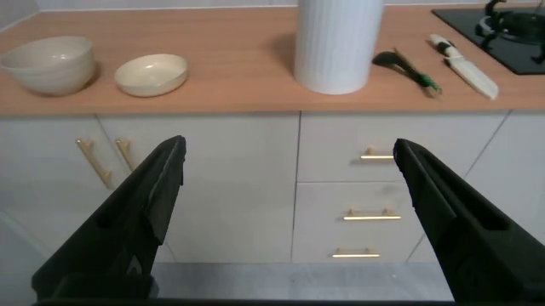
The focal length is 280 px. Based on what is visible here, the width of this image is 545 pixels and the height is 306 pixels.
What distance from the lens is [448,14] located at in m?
0.79

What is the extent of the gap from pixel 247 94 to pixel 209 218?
42.1cm

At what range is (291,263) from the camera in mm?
1007

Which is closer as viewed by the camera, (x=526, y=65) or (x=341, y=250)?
(x=526, y=65)

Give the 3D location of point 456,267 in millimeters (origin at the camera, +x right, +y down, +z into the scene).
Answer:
(57, 36, 85)

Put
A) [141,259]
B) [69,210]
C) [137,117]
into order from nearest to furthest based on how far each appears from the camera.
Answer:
[141,259] < [137,117] < [69,210]

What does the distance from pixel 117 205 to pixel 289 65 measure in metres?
0.57

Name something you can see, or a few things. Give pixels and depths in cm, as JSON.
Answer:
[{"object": "holder", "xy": [338, 44], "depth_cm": 45.4}]

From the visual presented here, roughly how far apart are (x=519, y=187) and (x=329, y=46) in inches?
25.81

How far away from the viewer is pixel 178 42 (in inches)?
28.03

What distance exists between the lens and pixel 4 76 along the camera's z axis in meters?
0.58

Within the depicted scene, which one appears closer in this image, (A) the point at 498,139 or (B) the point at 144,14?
(A) the point at 498,139

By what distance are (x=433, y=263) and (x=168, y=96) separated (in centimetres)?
108.9

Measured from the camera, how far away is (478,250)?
7.5 cm

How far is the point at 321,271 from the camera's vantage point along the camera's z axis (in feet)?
3.37

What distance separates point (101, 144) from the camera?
0.58m

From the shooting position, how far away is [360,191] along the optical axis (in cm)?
70.6

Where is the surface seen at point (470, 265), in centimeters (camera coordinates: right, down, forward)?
(5.7, 3.3, 7.9)
